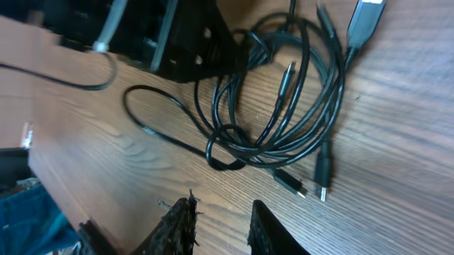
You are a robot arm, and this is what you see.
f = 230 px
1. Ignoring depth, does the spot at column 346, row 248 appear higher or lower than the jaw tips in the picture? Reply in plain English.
In the picture, the spot at column 346, row 248 appears lower than the jaw tips.
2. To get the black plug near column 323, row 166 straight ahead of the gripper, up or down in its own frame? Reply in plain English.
In gripper coordinates, the vertical direction toward the black plug near column 323, row 166 is down.
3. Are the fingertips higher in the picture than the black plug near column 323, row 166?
No.
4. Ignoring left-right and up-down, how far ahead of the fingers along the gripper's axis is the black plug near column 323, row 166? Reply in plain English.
In the pointing direction, the distance still to close between the jaws and the black plug near column 323, row 166 is 8.6 cm.
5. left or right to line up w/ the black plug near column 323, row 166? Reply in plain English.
To center on the black plug near column 323, row 166, the arm must translate right.
